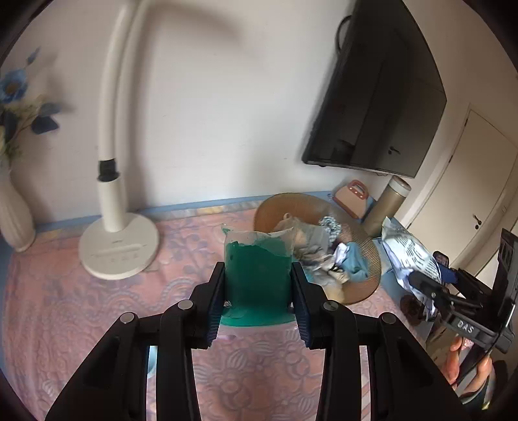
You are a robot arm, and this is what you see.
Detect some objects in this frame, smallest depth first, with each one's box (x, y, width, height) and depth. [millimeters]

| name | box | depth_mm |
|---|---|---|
| white desk lamp | [79, 0, 80, 280] | 275 |
| brown bowl | [254, 193, 127, 112] | 435 |
| brown thermos bottle | [363, 176, 48, 62] | 438 |
| brown handbag-shaped box | [333, 179, 36, 40] | 588 |

